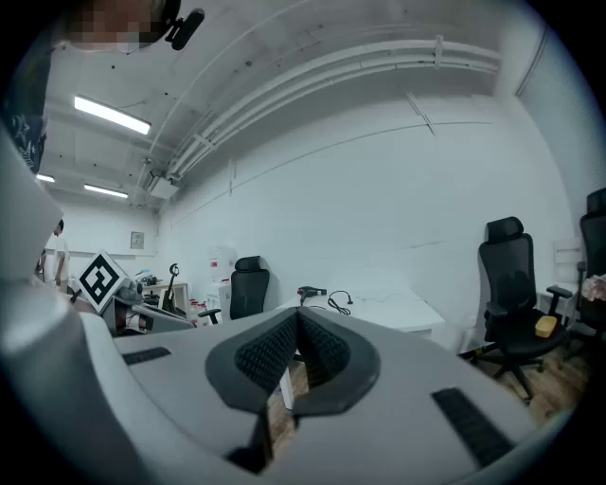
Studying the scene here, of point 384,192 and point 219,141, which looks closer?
point 384,192

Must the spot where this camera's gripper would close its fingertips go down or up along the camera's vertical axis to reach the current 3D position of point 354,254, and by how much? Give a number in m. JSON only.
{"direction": "down", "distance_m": 0.067}

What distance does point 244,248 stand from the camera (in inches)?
67.41

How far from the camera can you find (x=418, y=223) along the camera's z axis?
94.7 cm

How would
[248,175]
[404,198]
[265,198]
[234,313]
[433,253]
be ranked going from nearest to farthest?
1. [433,253]
2. [404,198]
3. [234,313]
4. [265,198]
5. [248,175]

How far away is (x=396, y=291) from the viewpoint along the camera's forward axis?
0.92 metres

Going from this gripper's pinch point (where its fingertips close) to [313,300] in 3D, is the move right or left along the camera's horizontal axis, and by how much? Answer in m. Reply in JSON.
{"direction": "right", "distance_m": 0.096}

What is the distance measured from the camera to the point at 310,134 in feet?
4.73

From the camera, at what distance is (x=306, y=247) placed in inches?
53.18

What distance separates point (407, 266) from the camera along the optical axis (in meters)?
0.96

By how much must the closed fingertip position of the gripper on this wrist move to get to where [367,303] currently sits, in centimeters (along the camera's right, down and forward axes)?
(41.4, 34.2, 69.2)

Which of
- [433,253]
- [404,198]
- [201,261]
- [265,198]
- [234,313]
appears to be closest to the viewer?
[433,253]

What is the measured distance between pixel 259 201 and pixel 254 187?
0.812 feet

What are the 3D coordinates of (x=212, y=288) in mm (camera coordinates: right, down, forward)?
(-1061, 575, 1486)

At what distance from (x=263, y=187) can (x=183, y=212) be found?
2.59 meters

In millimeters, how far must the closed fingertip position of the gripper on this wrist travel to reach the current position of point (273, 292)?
1490

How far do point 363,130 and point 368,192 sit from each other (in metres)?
0.71

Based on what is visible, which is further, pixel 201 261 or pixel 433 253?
pixel 201 261

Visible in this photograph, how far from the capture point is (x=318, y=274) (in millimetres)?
1274

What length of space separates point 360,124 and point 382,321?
1.72m

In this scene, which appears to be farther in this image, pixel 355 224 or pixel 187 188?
pixel 187 188

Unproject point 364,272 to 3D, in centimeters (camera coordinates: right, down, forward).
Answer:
(50.9, 26.6, 110.4)

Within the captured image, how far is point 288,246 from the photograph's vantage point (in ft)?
4.71

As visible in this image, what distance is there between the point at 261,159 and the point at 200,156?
1.20 metres

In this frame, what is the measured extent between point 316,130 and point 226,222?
1696 mm

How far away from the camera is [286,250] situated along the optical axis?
1.45 m

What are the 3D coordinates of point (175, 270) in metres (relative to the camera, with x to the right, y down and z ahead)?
(-2.115, 0.510, 1.905)
